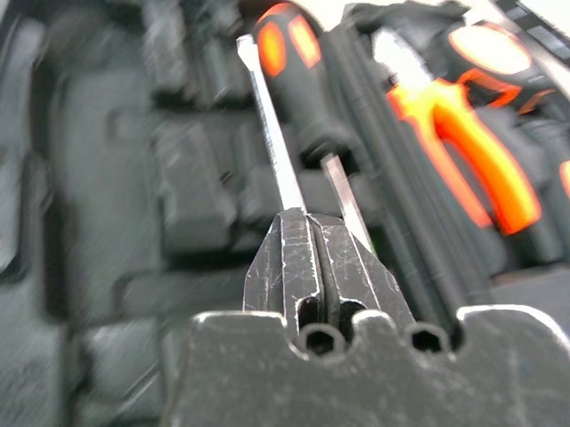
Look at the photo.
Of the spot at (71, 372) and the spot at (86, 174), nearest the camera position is the spot at (71, 372).
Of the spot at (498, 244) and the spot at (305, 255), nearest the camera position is the spot at (305, 255).
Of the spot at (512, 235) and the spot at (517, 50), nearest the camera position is the spot at (512, 235).
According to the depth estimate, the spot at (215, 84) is 15.5 centimetres from the camera.
